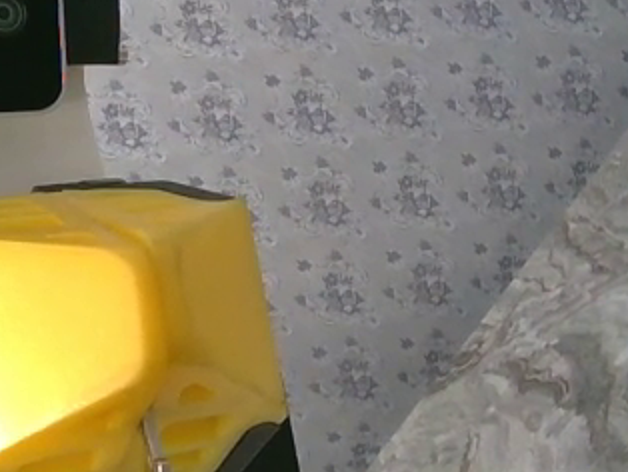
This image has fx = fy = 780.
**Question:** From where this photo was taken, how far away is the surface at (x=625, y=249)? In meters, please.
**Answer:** 0.63 meters from the camera.

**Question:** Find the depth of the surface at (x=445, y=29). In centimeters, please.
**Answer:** The depth is 76 centimeters.

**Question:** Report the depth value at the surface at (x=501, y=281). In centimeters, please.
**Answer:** That's 80 centimeters.

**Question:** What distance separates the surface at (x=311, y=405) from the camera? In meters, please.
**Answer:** The depth is 0.77 meters.

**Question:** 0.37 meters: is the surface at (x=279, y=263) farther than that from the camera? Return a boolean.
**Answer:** True

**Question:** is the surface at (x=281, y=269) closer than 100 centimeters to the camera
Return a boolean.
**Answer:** True

